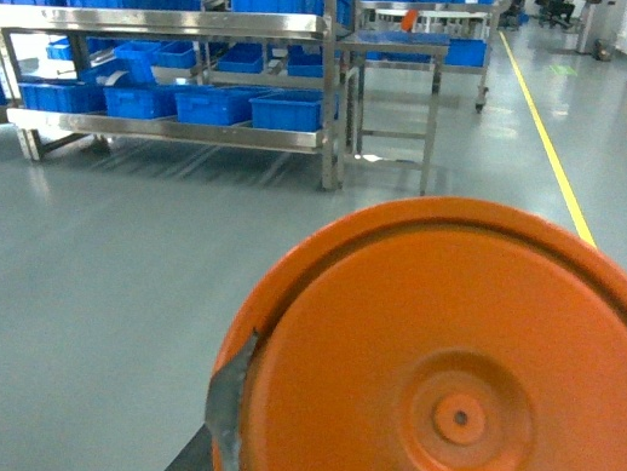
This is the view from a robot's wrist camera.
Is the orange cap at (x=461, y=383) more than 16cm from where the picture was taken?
No

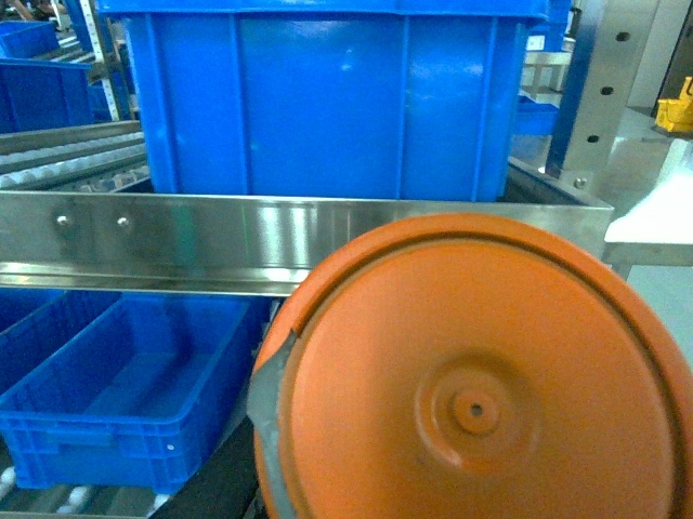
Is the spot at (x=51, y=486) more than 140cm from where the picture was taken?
No

